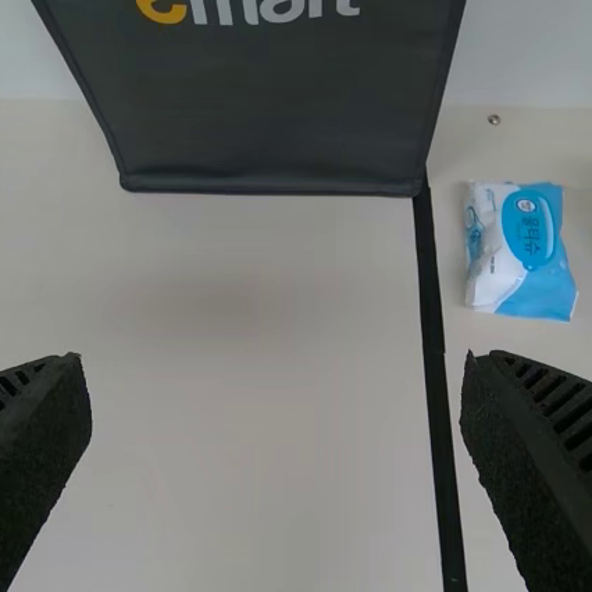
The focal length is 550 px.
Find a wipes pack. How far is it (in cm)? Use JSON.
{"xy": [519, 271], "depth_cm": 44.8}
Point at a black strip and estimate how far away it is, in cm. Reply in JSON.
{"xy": [427, 256], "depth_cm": 51.5}
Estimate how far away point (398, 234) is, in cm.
52.5
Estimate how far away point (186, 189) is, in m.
0.54
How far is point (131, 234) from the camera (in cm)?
52.1
